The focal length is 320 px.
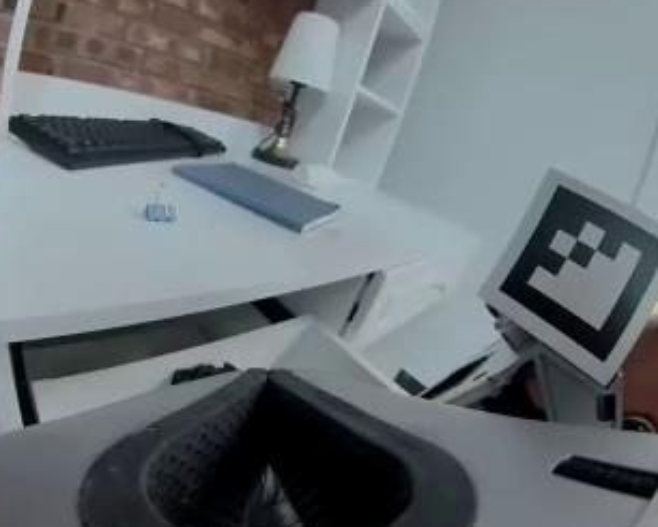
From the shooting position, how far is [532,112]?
96.5 centimetres

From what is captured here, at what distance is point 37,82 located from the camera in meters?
0.39

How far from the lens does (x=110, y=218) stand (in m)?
0.23

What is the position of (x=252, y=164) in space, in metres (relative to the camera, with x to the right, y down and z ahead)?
(-0.167, -0.221, 0.687)

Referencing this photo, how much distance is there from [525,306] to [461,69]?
1.23 meters

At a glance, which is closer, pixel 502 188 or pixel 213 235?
pixel 213 235

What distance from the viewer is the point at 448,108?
109.5 centimetres

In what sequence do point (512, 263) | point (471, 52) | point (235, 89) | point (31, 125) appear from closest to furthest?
point (512, 263), point (31, 125), point (235, 89), point (471, 52)

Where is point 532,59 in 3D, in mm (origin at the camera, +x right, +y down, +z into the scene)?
(726, -653, 926)

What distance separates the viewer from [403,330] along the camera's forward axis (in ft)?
3.95

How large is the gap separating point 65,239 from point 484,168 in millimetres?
1190

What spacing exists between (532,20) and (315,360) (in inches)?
50.65

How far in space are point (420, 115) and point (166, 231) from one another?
115.2 cm

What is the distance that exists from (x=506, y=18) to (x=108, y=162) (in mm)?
1326

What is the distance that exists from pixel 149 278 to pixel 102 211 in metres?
0.10

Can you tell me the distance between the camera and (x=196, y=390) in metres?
0.09

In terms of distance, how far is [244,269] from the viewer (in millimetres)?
251

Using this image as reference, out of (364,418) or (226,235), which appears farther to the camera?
(226,235)

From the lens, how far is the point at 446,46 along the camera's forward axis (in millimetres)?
1048

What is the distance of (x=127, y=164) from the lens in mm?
369

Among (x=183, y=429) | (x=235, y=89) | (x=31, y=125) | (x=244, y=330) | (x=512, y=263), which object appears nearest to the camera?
(x=183, y=429)

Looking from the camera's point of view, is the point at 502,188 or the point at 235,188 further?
the point at 502,188

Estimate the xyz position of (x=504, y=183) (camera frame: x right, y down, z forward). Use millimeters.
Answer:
(598, -250, 1052)
